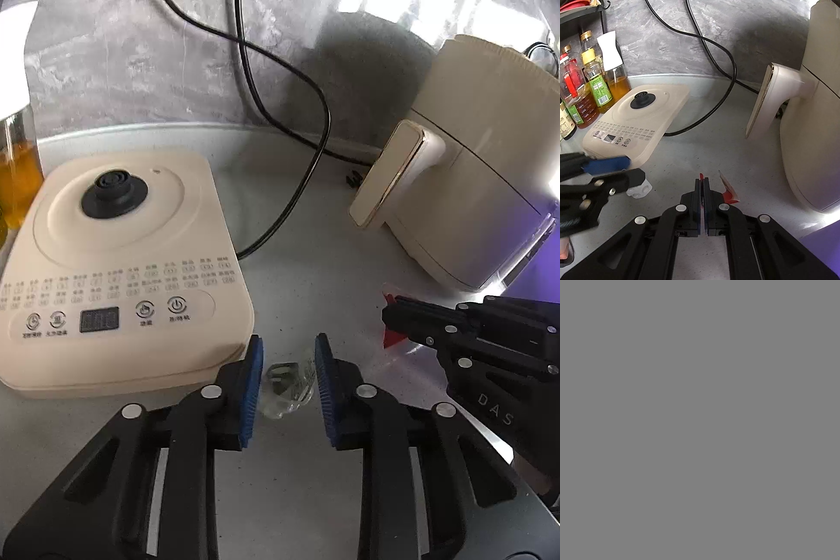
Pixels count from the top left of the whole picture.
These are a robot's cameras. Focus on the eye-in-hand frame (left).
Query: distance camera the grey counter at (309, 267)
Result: Approximately 0.214 m.
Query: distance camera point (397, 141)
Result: Approximately 0.180 m.
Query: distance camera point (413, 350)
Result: Approximately 0.188 m.
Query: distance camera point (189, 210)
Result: Approximately 0.181 m.
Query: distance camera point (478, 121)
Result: Approximately 0.150 m.
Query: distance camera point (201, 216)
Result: Approximately 0.179 m.
